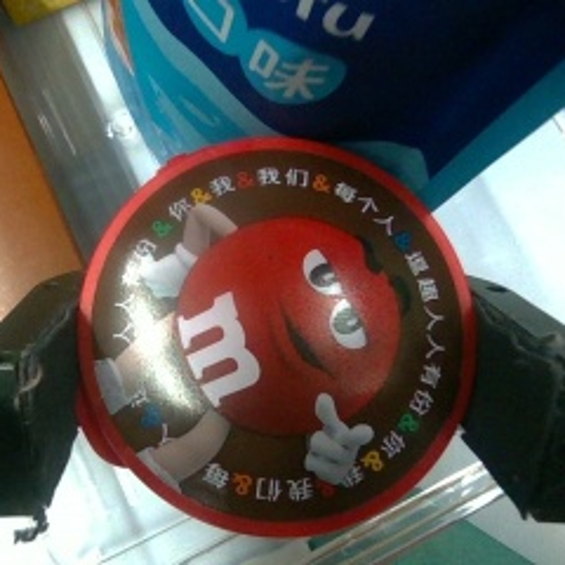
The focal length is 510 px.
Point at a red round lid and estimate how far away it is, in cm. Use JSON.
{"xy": [278, 323], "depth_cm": 8.6}
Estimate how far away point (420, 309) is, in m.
0.086
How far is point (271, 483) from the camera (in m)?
0.083
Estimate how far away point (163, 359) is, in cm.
8.6
